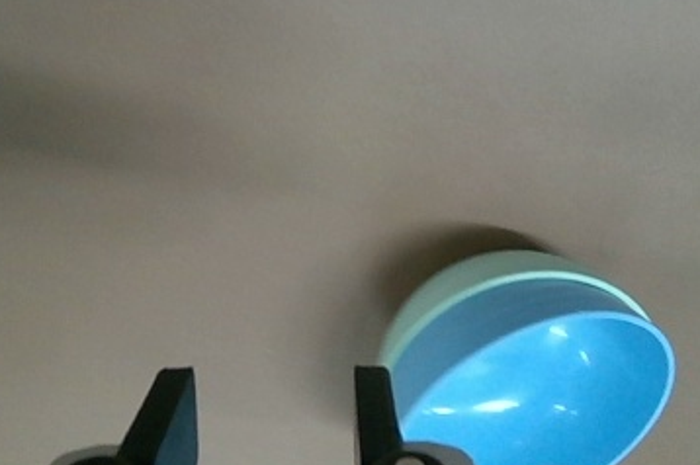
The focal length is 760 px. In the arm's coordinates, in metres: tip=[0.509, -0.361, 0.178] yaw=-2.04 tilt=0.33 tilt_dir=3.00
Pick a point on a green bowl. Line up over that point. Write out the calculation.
Green bowl: pixel (464, 288)
Spot straight below the gripper: (250, 101)
Offset right in the picture ≈ 0.083 m
Offset up in the picture ≈ -0.069 m
Picture right, in the arm's axes = (cos(yaw), sin(yaw)) = (cos(-2.04), sin(-2.04)) = (-0.452, -0.892)
Picture up, in the arm's axes = (-sin(yaw), cos(yaw)) = (0.892, -0.452)
Move = offset right × picture right + offset up × picture up = 0.083 × (-0.452, -0.892) + (-0.069) × (0.892, -0.452) = (-0.099, -0.043) m
Target = tip + move = (0.509, -0.361) + (-0.099, -0.043) = (0.410, -0.404) m
Distance to move = √((-0.099)² + (-0.043)²) = 0.108 m
Lined up to begin with (within 0.02 m)? 0.108 ≥ 0.02, so no
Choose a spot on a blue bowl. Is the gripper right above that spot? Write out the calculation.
Blue bowl: pixel (542, 376)
Spot straight below the gripper: (250, 101)
Offset right in the picture ≈ 0.131 m
Offset up in the picture ≈ -0.137 m
Picture right, in the arm's axes = (cos(yaw), sin(yaw)) = (cos(-2.04), sin(-2.04)) = (-0.452, -0.892)
Picture up, in the arm's axes = (-sin(yaw), cos(yaw)) = (0.892, -0.452)
Move = offset right × picture right + offset up × picture up = 0.131 × (-0.452, -0.892) + (-0.137) × (0.892, -0.452) = (-0.181, -0.055) m
Target = tip + move = (0.509, -0.361) + (-0.181, -0.055) = (0.328, -0.416) m
Distance to move = √((-0.181)² + (-0.055)²) = 0.189 m
Lined up (within 0.02 m)? 0.189 ≥ 0.02, so no
